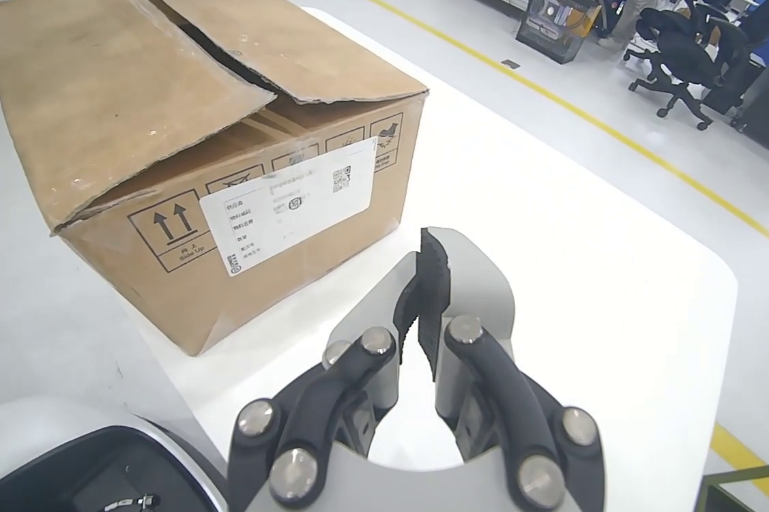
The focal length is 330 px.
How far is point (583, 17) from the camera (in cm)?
227.9
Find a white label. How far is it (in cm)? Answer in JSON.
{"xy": [256, 220], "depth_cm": 21.7}
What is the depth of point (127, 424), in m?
0.483
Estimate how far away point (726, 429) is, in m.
0.997
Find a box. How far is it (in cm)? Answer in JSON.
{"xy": [213, 147], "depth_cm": 17.9}
